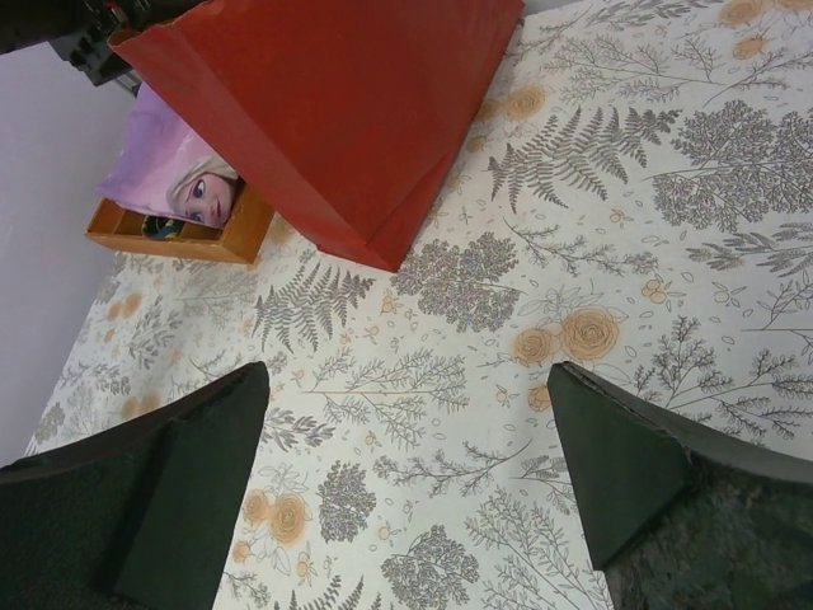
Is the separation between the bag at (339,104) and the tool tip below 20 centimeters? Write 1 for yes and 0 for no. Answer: 0
